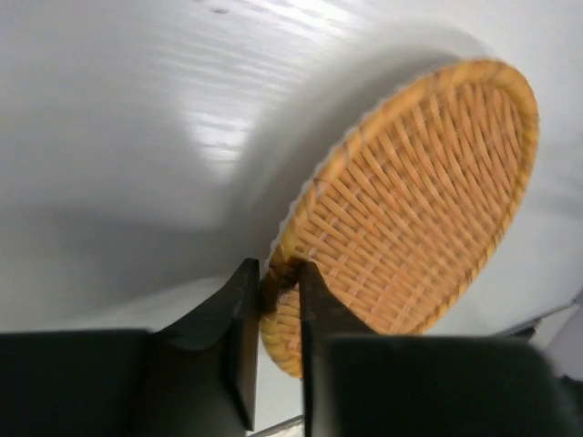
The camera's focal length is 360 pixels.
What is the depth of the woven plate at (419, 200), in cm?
16.3
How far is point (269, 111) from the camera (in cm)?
11.6
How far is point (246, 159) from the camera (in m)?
0.122
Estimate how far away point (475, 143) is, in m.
0.167
